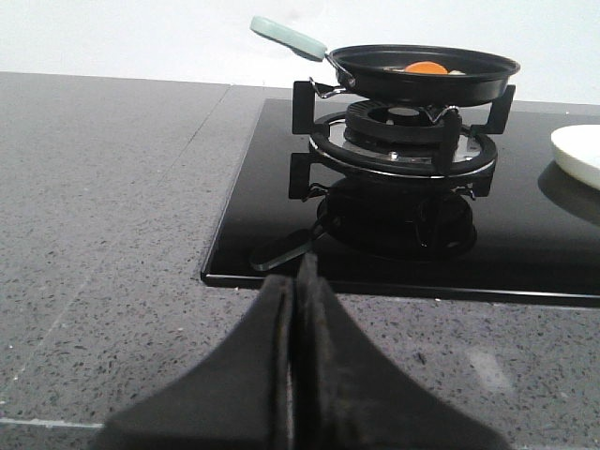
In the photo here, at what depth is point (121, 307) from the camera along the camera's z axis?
0.751 ft

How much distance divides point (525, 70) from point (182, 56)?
0.51 meters

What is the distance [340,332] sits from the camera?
88 mm

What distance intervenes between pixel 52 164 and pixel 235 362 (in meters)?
0.37

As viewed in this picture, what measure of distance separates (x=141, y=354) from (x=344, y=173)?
235mm

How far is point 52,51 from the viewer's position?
0.69m

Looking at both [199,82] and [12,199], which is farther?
[199,82]

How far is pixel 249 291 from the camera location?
0.25 meters

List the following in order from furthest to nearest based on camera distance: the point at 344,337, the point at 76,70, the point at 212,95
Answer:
the point at 76,70 > the point at 212,95 > the point at 344,337

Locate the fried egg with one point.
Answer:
(427,67)

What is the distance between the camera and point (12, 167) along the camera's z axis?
380 millimetres

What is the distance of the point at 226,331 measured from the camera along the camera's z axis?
217 millimetres

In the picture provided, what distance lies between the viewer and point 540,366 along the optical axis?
209mm

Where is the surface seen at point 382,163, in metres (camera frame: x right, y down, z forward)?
(0.068, -0.034, 0.384)

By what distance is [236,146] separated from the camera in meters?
0.46

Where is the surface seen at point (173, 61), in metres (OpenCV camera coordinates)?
(-0.190, -0.214, 0.691)

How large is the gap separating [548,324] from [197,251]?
19.6 cm

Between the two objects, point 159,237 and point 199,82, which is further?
point 199,82
